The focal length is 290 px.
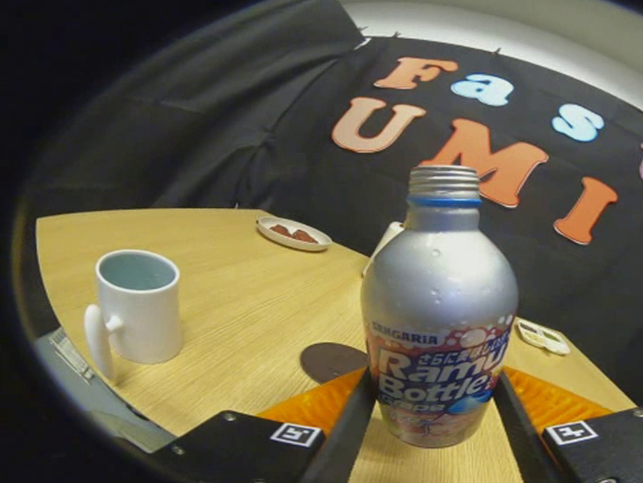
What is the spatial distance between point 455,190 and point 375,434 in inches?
9.38

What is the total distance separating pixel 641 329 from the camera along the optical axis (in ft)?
1.404

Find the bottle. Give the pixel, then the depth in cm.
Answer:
(438, 312), 8.5 cm

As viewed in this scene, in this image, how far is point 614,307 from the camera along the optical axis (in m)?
0.508

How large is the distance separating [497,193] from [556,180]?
207 mm

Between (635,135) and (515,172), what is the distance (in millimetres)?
565

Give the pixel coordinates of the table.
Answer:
[243, 295]

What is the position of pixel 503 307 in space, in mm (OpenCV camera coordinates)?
(64, 27, 84)

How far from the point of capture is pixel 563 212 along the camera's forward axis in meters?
0.626

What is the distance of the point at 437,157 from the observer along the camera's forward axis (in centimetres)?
84.0

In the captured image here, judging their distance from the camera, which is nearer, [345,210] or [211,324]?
[211,324]

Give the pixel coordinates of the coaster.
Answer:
(328, 359)

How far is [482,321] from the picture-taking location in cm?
8.3

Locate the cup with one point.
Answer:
(138, 303)

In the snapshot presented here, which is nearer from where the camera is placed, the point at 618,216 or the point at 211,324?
the point at 211,324

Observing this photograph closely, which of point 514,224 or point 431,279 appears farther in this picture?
point 514,224

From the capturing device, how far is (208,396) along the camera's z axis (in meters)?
0.192

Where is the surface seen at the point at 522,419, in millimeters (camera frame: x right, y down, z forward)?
(66, 76, 64)

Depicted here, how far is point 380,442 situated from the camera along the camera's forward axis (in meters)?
0.183

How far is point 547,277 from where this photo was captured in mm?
647

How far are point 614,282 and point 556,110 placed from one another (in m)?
0.725
